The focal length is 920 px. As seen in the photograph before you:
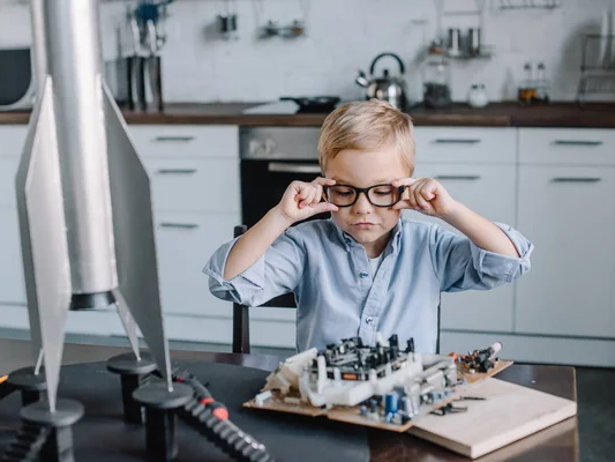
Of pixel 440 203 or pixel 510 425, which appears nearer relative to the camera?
pixel 510 425

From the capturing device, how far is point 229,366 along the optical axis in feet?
4.28

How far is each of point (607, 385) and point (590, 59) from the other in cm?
142

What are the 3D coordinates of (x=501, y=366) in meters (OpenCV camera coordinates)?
(0.27, 0.19, 1.28)

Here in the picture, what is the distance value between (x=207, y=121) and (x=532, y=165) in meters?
1.30

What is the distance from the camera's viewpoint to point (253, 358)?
141 cm

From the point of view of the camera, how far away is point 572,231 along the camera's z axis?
3.56m

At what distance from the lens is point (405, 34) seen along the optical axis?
163 inches

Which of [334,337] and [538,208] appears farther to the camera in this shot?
[538,208]

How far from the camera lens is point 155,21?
4.38 metres

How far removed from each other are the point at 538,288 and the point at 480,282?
6.82 feet

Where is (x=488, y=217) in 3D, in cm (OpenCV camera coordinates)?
(71, -5, 361)

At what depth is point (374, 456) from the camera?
3.40ft

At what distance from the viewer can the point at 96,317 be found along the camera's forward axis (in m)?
4.18

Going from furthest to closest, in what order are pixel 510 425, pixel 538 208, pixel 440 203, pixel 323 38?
pixel 323 38 > pixel 538 208 > pixel 440 203 > pixel 510 425

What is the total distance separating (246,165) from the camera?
12.3ft

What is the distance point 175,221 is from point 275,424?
2.87 metres

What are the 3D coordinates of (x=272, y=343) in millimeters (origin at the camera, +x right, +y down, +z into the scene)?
(-149, 485, 3979)

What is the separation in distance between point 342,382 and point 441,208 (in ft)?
1.49

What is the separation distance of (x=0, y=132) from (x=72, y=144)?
3214 mm

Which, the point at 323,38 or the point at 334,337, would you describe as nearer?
the point at 334,337

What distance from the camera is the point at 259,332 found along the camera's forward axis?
3964 millimetres

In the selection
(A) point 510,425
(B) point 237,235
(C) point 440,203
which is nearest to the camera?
(A) point 510,425
